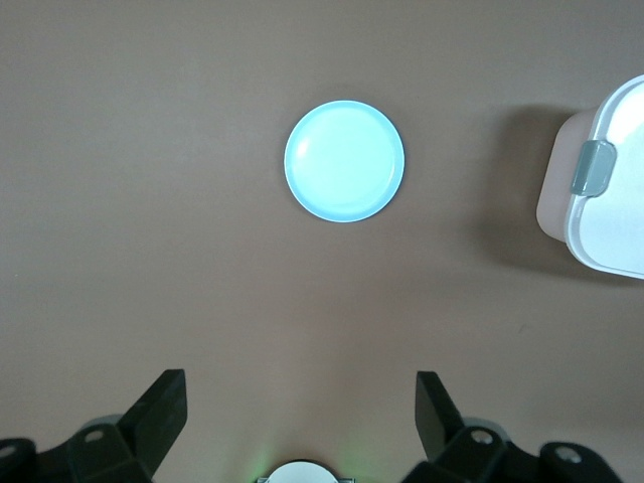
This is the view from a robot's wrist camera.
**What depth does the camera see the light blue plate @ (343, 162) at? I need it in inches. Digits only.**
24.2

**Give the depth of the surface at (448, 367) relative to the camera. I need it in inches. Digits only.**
26.9

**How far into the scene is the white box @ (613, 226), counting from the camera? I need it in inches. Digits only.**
18.6

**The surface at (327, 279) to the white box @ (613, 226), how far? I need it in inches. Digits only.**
15.9

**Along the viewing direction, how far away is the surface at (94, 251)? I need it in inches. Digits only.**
26.2

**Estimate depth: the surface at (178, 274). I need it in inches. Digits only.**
26.3

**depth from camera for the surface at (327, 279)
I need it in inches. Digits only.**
26.0

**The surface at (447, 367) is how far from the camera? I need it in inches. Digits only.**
26.9

